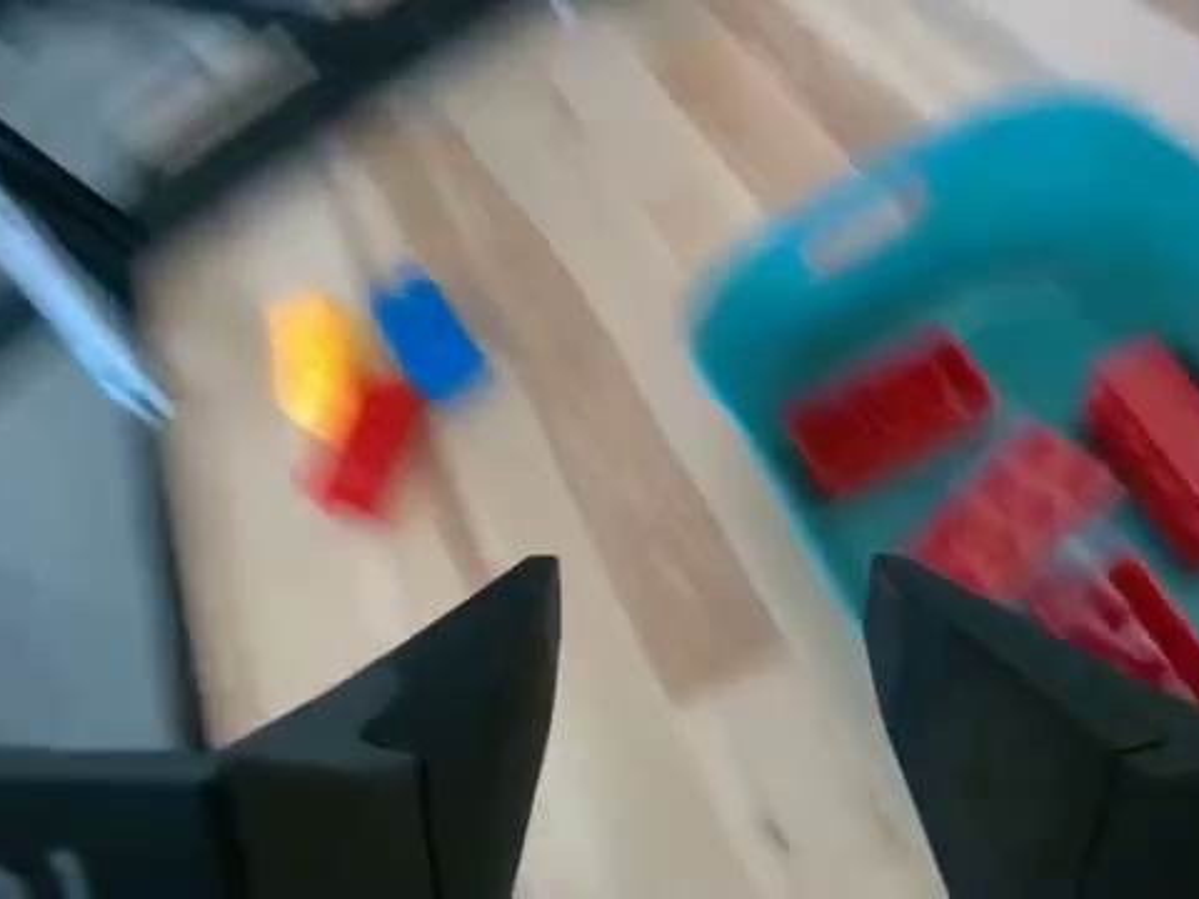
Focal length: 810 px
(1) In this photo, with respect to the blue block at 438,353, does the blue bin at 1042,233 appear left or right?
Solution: right
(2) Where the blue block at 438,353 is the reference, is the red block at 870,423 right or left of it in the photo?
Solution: right
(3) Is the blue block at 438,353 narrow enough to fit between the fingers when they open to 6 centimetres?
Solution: yes
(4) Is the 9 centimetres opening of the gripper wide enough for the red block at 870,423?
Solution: yes
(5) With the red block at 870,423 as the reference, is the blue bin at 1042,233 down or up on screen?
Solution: up
